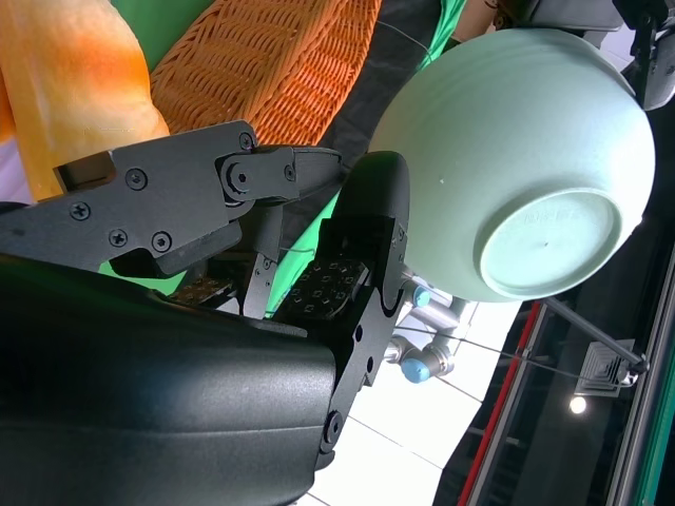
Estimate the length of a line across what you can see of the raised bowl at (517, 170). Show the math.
Physical size ≈ 17.3 cm
Edges: (478, 38), (559, 292)
Size in the image = √((559 - 478)² + (292 - 38)²) = 267 px
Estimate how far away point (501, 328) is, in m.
1.907
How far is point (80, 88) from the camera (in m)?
0.122
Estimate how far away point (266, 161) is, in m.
0.136
